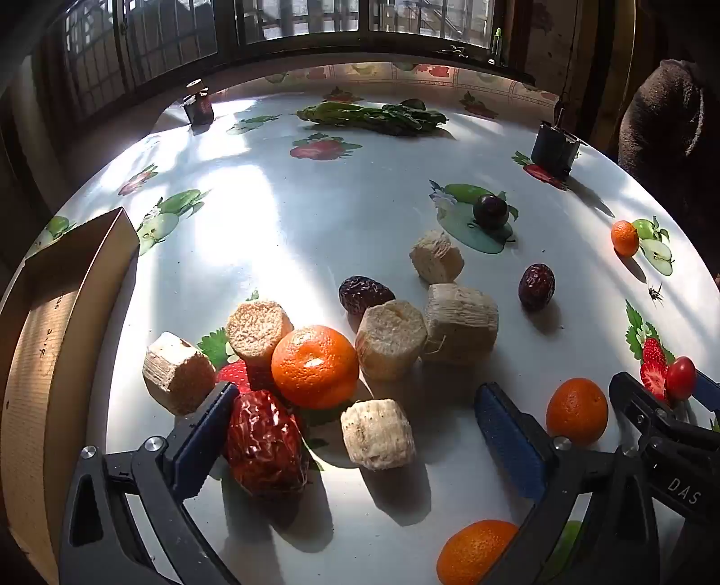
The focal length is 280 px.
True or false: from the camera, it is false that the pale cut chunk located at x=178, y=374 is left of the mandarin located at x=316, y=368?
false
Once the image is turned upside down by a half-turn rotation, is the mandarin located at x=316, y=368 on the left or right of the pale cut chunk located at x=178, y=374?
left
